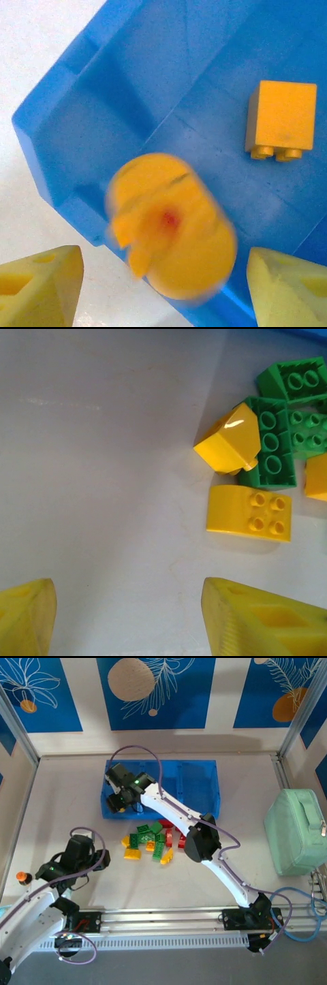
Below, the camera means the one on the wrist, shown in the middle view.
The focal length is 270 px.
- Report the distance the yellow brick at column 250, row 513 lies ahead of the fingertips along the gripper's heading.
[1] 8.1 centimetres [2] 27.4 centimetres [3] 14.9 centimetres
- 1
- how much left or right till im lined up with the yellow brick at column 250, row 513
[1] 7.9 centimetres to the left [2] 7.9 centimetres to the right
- 2
